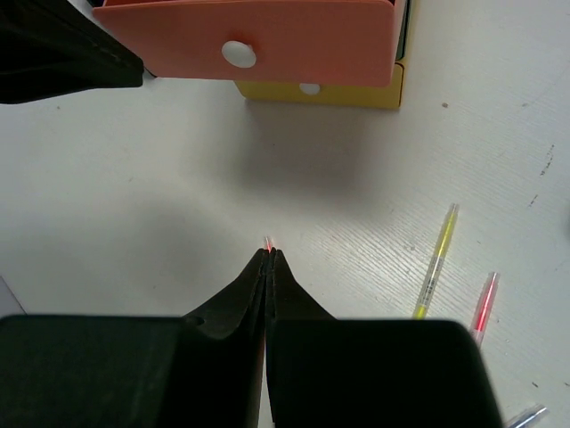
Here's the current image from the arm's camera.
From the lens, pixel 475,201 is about 327 millimetres away.
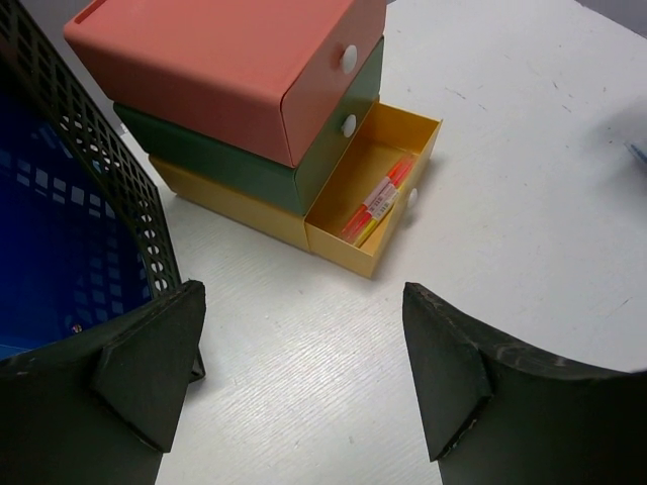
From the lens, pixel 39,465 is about 66 millimetres away.
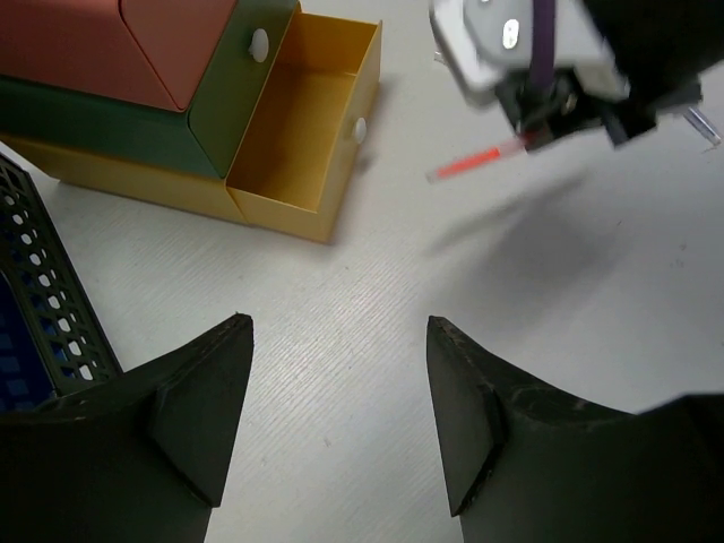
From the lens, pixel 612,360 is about 339 millimetres away.
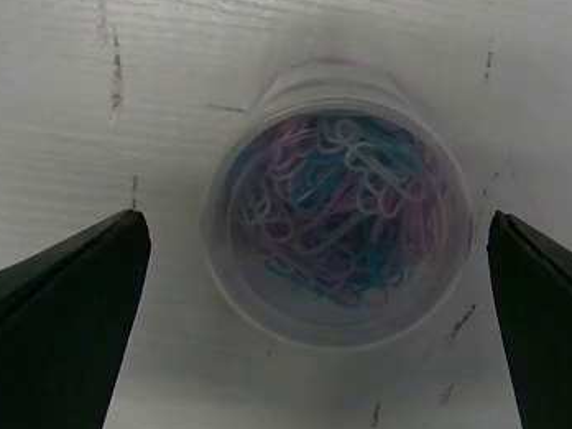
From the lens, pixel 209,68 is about 182 millimetres away.
